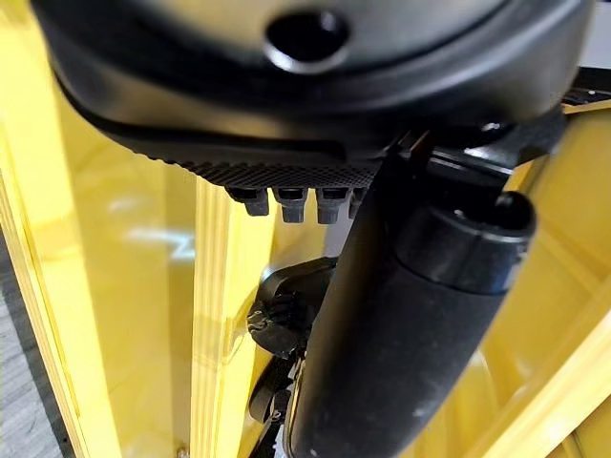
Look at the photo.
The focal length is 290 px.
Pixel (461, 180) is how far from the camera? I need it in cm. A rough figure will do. 6 centimetres
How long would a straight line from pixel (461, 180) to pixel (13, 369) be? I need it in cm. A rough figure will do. 103 centimetres
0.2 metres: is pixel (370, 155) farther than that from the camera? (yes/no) No
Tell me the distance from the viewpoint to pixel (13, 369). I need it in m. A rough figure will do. 0.67 metres
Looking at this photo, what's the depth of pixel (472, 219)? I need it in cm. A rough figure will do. 5 centimetres
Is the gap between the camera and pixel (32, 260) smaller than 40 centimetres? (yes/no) No
